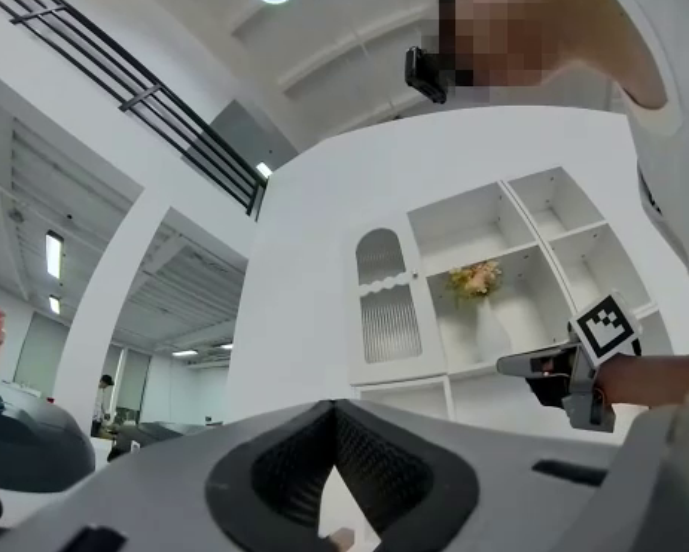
Question: How far is the spot at pixel x=154, y=417 away from the spot at pixel x=307, y=118? Answer in feet.
Answer: 26.5 feet

Question: Find the depth of the spot at pixel x=154, y=417. Answer in feet.
Answer: 13.2 feet

Question: Judging by depth only, is the spot at pixel x=307, y=118 nearer to the viewer than the spot at pixel x=521, y=383? Write 1 for yes and 0 for no.
Answer: 0

Question: Give the depth of the spot at pixel x=256, y=235 relative to the camera. Answer in feet.
Answer: 6.5 feet

Question: The spot at pixel x=494, y=140 is how far from the camera? Answer in feet.
Answer: 3.9 feet

Question: How much distance separates the camera from the spot at pixel x=215, y=194? Answer in feet.
Answer: 5.5 feet

Question: Depth of the spot at pixel x=322, y=326 from the viewer? Answer in feet.
Answer: 3.7 feet

